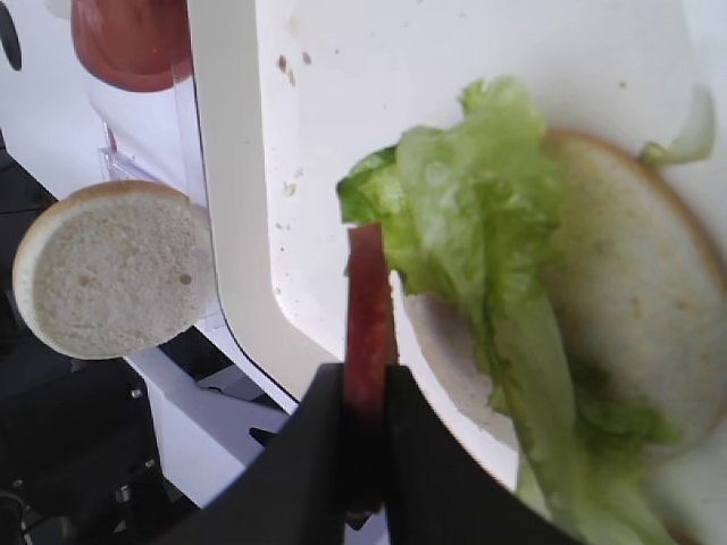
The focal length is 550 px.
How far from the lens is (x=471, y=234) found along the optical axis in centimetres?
11.0

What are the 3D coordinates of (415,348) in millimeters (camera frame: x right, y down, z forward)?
(18, 34, 202)

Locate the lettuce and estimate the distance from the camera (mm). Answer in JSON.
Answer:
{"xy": [477, 204], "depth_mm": 108}

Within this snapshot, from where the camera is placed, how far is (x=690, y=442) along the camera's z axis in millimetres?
126

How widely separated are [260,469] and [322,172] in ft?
0.481

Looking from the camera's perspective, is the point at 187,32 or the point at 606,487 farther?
the point at 187,32

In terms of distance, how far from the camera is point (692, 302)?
0.114 metres

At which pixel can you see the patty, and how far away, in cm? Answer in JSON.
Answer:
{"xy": [368, 318], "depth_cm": 10.3}

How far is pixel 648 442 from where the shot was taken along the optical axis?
128 millimetres

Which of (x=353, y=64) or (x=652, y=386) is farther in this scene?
(x=353, y=64)

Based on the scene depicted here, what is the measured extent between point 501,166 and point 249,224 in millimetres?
163

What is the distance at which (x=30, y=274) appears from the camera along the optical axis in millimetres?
239

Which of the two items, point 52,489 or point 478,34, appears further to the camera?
point 52,489

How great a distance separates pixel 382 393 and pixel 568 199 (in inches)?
2.47

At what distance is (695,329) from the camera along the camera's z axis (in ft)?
0.380

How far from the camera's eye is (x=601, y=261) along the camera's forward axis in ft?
0.410

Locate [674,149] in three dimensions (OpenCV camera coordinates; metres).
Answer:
(0.065, -0.022, 0.118)

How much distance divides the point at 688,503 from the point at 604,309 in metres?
0.058

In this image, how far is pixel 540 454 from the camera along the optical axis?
11.3 centimetres
